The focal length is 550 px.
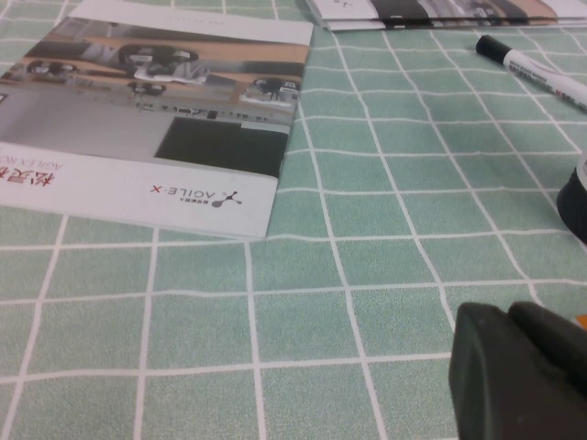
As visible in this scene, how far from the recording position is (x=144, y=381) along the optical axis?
0.769 feet

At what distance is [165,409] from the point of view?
226 millimetres

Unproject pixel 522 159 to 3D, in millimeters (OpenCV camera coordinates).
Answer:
(161, -47, 385)

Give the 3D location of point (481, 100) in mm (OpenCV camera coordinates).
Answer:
(153, -101, 444)

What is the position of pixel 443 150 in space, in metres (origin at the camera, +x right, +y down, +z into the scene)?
(0.108, -0.053, 0.386)

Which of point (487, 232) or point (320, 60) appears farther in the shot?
point (320, 60)

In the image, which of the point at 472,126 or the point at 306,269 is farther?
the point at 472,126

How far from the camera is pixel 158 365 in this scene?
0.241 m

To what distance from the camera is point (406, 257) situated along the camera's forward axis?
0.998 ft

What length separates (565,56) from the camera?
0.520 m

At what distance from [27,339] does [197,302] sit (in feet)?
0.246

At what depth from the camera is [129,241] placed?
0.968ft

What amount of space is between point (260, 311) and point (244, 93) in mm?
207

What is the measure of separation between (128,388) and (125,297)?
0.164ft

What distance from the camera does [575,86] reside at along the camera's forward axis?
44.5 centimetres

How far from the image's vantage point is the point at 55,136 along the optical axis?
1.185 feet

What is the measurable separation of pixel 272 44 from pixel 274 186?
0.197 meters

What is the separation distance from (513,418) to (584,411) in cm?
1.1

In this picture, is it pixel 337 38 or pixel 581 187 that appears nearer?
pixel 581 187

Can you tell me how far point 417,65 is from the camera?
48.1cm

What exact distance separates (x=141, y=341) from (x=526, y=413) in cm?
20.5

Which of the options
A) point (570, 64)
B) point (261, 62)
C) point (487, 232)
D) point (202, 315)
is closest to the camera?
point (202, 315)

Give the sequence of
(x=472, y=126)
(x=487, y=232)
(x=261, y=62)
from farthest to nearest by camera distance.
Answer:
(x=261, y=62) > (x=472, y=126) > (x=487, y=232)
